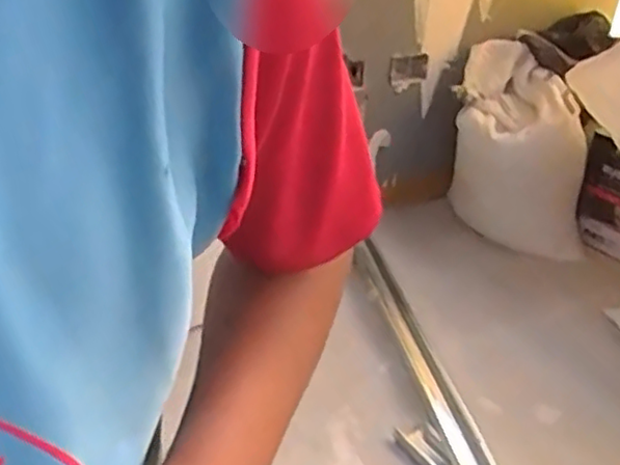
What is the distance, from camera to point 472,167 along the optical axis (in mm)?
1322

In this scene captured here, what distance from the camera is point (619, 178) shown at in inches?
48.81

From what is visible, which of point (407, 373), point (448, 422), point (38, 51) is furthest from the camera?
point (407, 373)

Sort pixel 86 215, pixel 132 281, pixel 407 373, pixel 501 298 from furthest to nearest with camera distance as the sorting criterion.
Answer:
1. pixel 501 298
2. pixel 407 373
3. pixel 132 281
4. pixel 86 215

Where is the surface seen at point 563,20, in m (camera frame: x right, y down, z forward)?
(0.506, -0.424, 1.366)

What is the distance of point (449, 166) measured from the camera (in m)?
1.354

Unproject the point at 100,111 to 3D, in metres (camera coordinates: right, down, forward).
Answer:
(-0.058, -0.034, 0.195)

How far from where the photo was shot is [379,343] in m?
1.067

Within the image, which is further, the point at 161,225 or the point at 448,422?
the point at 448,422

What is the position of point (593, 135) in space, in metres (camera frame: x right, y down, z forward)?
(0.522, -0.179, 1.257)

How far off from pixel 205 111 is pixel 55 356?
9.0cm

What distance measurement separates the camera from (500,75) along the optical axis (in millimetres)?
1325

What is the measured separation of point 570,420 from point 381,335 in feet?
1.008

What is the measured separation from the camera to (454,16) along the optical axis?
133.6 cm

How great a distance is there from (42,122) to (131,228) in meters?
0.044

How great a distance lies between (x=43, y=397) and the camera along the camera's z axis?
0.719 ft

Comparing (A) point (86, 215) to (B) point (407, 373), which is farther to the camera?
(B) point (407, 373)

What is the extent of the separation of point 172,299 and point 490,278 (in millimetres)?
1104

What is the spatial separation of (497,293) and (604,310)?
0.624 ft

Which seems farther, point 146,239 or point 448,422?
point 448,422

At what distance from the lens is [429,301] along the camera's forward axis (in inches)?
49.55

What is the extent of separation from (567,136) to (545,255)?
0.747 feet

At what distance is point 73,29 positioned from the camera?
0.185 m
